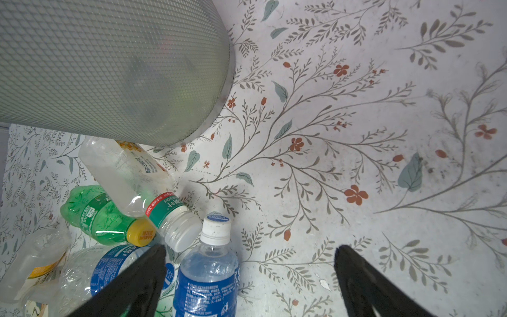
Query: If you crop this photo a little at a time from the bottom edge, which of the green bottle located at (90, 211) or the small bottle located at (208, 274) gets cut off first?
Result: the small bottle
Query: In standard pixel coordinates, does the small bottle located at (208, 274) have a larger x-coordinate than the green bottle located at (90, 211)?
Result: yes
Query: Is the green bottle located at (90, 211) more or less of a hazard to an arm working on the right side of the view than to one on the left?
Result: less
